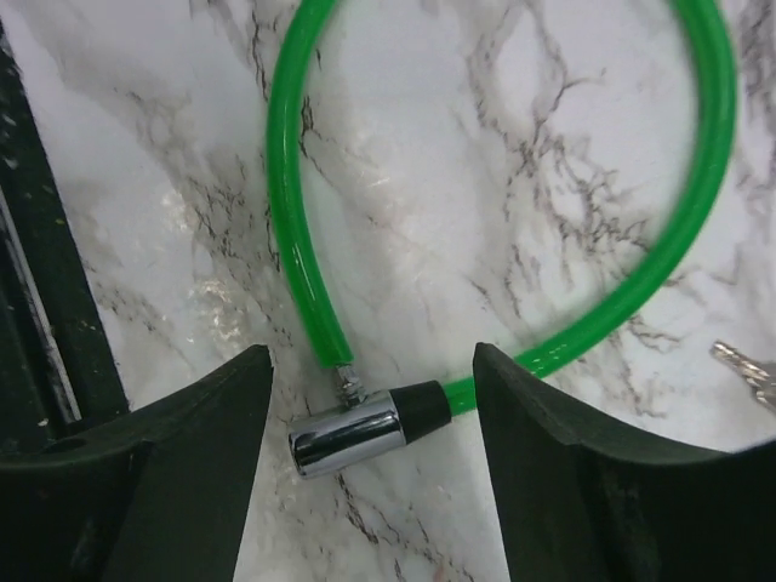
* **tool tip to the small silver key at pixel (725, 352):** 6.2 inches.
